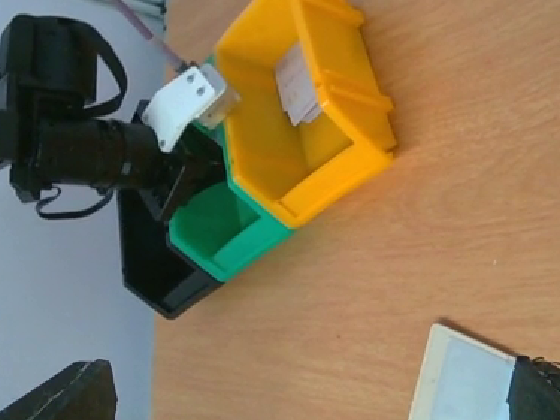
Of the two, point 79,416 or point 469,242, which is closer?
point 79,416

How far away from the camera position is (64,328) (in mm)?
777

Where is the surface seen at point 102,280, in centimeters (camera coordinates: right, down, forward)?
(-24.0, 9.5, 81.2)

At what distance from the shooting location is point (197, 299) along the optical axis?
2.022 feet

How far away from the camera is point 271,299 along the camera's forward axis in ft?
1.839

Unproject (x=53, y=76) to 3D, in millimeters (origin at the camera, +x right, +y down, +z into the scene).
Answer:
(-169, -99, 441)

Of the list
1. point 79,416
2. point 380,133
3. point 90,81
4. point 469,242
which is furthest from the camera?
point 90,81

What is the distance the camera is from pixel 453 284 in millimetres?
391

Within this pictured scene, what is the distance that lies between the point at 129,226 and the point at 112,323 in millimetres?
198

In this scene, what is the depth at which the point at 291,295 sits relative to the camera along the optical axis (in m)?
0.535

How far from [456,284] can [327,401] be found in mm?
161

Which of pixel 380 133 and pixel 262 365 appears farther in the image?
pixel 262 365

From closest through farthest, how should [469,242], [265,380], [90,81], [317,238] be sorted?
[469,242]
[90,81]
[317,238]
[265,380]

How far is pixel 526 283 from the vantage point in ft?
1.140

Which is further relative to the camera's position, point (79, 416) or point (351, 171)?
point (351, 171)

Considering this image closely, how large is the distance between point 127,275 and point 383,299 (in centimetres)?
31.8

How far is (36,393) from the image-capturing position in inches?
3.19

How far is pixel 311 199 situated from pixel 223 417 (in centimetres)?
27.4

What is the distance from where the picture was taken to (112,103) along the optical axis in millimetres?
498

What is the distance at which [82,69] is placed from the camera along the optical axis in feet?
1.500

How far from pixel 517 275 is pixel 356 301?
0.474 feet

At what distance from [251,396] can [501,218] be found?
31.6 centimetres

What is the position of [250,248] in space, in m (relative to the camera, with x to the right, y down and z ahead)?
(-0.026, 0.035, 0.538)
